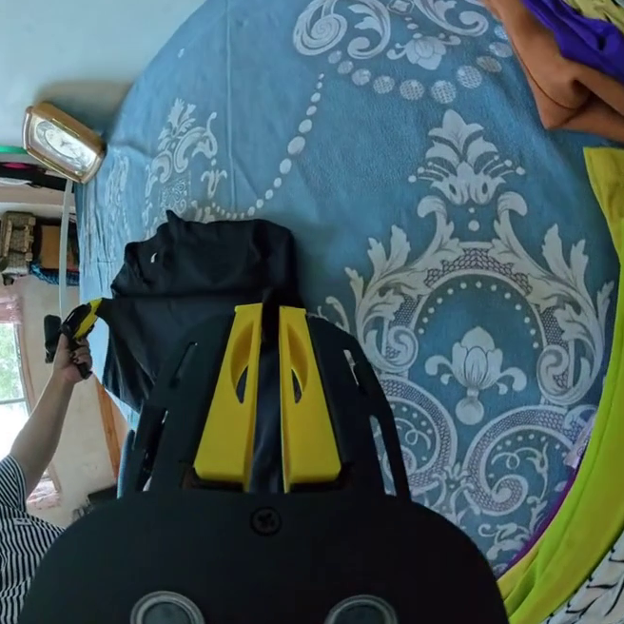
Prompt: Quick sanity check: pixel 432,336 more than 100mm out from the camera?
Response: yep

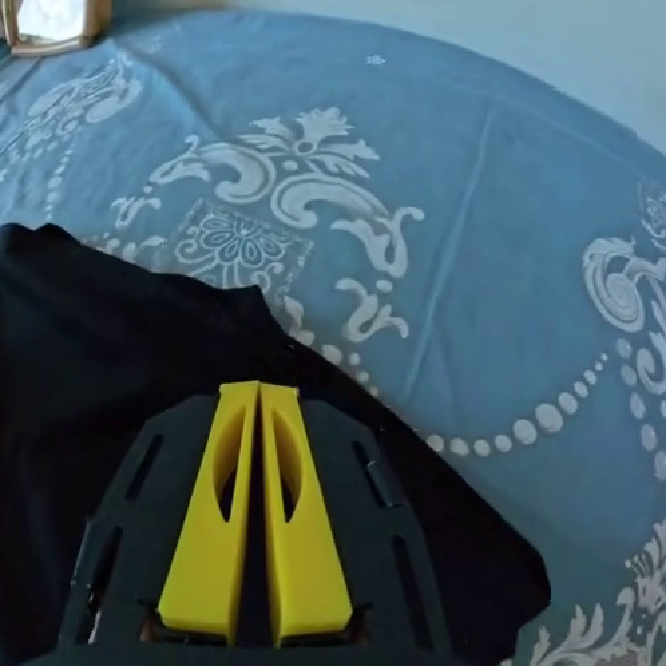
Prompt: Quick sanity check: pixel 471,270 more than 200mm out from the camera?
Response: yep

